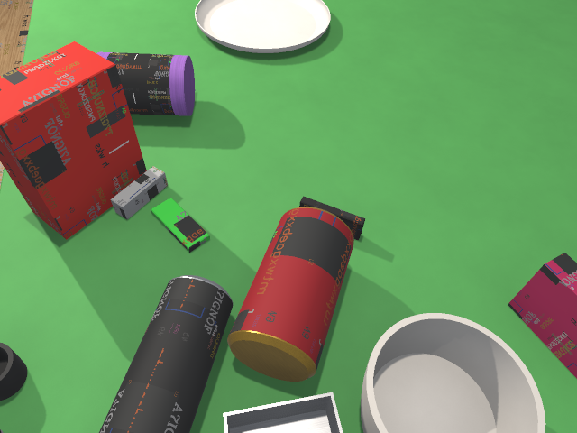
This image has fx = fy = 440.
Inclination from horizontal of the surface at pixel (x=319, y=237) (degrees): 13
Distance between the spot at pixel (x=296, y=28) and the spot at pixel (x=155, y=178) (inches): 14.1
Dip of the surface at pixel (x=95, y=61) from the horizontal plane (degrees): 0
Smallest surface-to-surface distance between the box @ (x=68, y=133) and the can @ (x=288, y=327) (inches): 6.1
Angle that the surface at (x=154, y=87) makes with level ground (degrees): 58
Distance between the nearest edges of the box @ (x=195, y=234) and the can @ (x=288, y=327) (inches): 2.6
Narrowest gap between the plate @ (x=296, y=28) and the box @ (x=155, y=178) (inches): 9.5
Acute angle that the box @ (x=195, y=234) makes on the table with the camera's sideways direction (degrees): 46
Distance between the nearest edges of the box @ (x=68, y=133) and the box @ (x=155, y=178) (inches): 0.2
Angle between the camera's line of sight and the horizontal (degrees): 51
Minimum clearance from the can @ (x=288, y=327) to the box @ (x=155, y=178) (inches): 5.3
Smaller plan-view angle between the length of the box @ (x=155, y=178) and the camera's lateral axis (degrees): 56
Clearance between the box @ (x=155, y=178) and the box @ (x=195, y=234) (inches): 0.5
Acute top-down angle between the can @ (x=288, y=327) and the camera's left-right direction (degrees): 72
